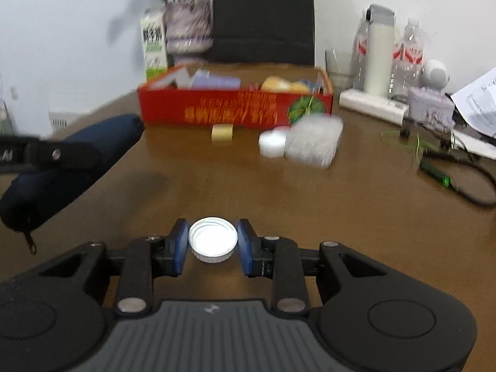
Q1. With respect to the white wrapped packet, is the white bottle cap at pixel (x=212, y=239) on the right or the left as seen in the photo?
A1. Left.

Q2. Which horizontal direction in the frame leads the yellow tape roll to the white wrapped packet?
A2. Right.

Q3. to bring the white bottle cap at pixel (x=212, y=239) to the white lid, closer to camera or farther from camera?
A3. Farther.

